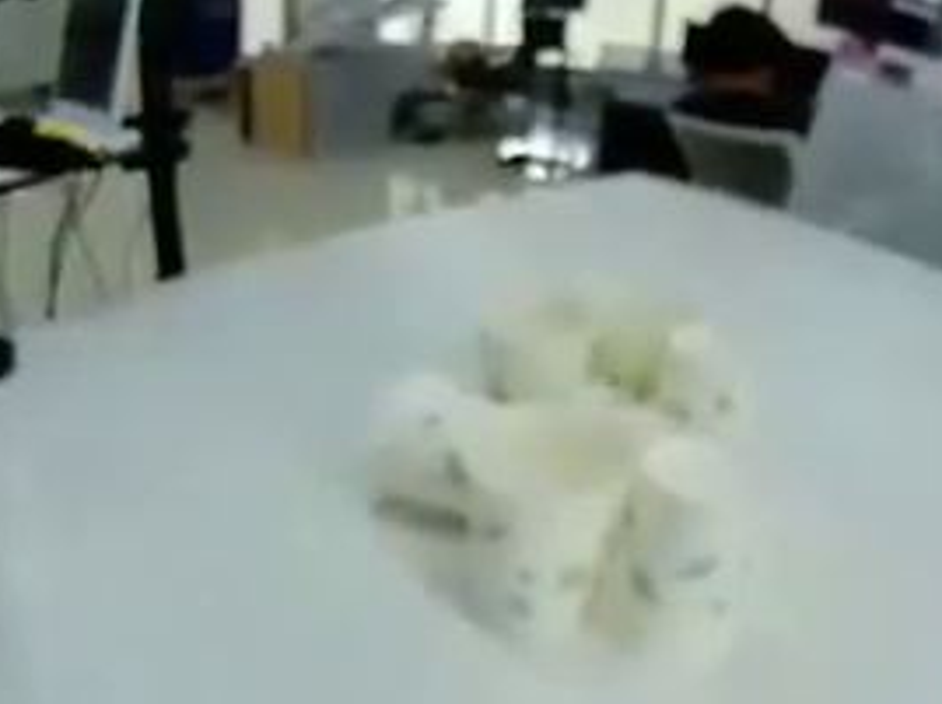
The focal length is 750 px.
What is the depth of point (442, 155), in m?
5.012
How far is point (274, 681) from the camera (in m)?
0.293
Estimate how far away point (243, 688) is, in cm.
28.8
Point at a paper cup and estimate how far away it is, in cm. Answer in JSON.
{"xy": [551, 471], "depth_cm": 29.9}
